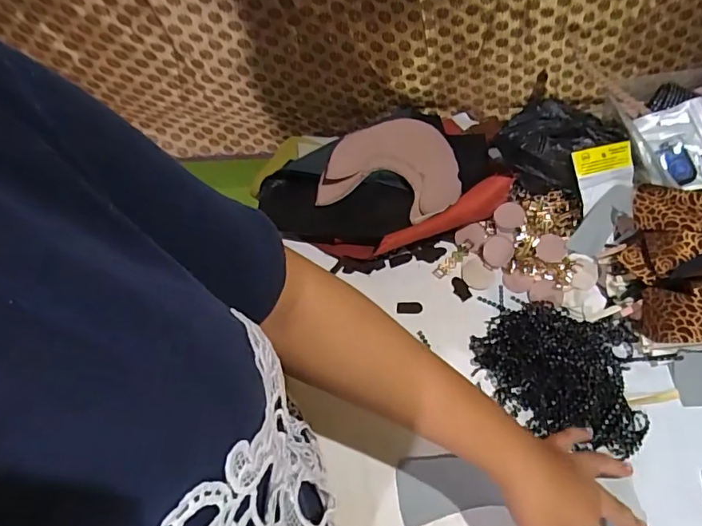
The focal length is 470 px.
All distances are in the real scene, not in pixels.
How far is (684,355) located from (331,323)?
371mm

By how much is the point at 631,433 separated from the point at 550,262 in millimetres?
182

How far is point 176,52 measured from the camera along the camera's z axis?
58.5 cm

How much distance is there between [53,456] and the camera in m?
0.14

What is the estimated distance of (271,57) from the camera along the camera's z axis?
23.31 inches

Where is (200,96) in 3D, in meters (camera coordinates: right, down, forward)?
(-0.208, -0.236, 0.653)

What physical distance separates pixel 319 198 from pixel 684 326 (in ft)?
1.31

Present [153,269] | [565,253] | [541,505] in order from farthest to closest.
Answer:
[565,253]
[541,505]
[153,269]

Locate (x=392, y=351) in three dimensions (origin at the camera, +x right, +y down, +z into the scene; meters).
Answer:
(0.031, 0.060, 0.332)

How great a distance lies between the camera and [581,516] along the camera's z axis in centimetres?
35.1

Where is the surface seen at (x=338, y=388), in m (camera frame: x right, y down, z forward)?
(-0.007, 0.086, 0.341)

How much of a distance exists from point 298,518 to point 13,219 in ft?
0.70

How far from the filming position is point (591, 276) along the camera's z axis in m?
0.50

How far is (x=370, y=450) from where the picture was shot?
1.472 feet

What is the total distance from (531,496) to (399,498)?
12.6 cm

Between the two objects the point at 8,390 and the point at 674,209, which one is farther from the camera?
the point at 674,209

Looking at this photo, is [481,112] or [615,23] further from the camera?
[481,112]

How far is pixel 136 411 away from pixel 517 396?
38.1cm

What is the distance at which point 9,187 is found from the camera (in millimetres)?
154

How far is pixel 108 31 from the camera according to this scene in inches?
22.22

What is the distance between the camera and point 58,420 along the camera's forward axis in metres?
0.15

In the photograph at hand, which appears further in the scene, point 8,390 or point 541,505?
point 541,505

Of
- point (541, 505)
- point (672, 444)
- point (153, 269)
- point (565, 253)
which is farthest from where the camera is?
point (565, 253)
